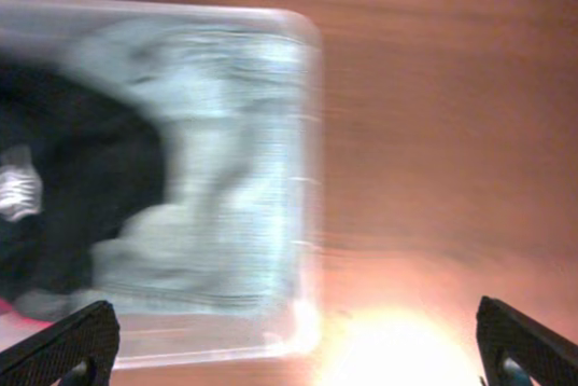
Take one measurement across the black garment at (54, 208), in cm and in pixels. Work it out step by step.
Actual size ~ 17.3 cm
Edges: (54, 72), (54, 291)
Size in the image = 291 - 72 = 219 px
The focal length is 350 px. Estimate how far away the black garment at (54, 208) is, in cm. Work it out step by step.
Distance = focal length * actual size / size in the image = 350 * 17.3 / 219 = 27.6 cm
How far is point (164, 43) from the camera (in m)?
0.268
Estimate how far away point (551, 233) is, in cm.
45.9
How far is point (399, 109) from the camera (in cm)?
43.9
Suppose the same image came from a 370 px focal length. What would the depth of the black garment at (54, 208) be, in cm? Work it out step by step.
Distance = focal length * actual size / size in the image = 370 * 17.3 / 219 = 29.2 cm
